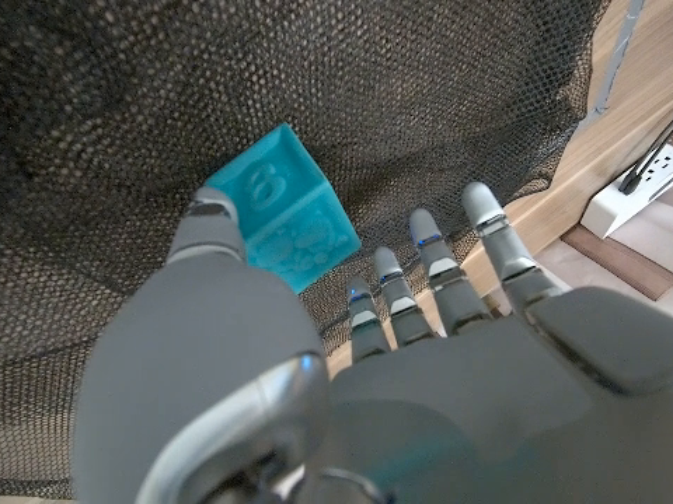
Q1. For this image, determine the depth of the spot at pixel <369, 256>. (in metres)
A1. Close to 0.285 metres.

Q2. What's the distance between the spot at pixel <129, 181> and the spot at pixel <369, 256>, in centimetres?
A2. About 18.7 centimetres apart.

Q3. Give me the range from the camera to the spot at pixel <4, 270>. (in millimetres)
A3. Looks like 154 millimetres.

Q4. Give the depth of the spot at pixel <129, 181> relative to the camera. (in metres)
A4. That's 0.153 metres.

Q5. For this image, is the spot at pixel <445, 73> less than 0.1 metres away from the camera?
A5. no

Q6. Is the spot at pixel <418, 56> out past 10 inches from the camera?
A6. no

